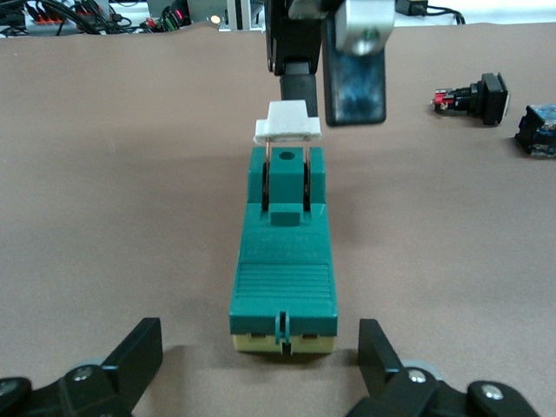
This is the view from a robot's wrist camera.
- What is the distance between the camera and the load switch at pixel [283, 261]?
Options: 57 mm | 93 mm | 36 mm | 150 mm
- 150 mm
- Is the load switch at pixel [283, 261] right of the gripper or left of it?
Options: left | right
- right
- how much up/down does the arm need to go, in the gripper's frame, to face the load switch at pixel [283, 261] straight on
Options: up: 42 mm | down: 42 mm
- up: 42 mm
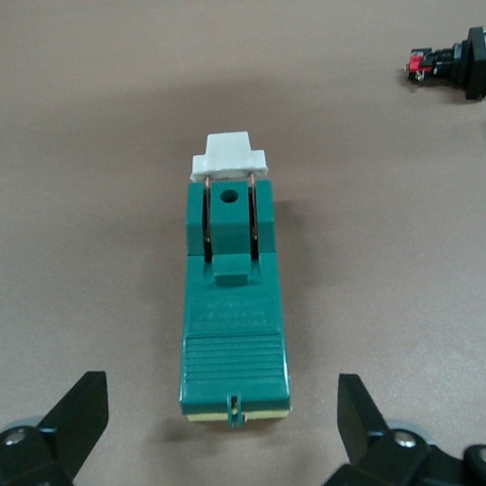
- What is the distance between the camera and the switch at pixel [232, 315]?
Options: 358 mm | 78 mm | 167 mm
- 167 mm
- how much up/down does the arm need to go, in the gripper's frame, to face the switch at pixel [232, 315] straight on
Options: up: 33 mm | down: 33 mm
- up: 33 mm
